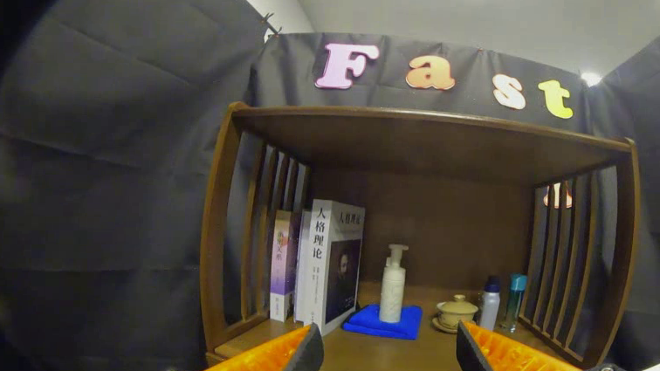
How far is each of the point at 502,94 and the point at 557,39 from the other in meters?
1.730

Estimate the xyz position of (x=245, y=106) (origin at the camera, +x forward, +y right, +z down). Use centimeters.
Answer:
(37.1, -12.0, -12.5)

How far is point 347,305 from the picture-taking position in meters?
0.524

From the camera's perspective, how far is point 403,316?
19.53 inches

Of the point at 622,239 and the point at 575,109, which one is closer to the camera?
the point at 622,239

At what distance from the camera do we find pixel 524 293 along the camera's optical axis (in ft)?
1.510

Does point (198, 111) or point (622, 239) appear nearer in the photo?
point (622, 239)

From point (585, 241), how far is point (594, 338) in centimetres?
17.6

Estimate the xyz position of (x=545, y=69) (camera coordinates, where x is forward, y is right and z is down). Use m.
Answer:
(1.149, 1.150, -0.805)

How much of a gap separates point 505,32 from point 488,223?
2.570 meters

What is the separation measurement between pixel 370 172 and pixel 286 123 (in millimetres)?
321

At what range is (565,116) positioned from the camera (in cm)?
105.3

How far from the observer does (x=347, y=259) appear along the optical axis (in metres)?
0.508

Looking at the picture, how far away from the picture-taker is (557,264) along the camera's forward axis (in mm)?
371

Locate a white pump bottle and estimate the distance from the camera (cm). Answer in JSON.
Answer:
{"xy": [393, 285], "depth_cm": 49.4}

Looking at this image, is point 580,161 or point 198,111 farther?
point 198,111

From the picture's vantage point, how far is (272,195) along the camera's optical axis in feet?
1.637

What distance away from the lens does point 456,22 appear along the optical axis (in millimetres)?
2114
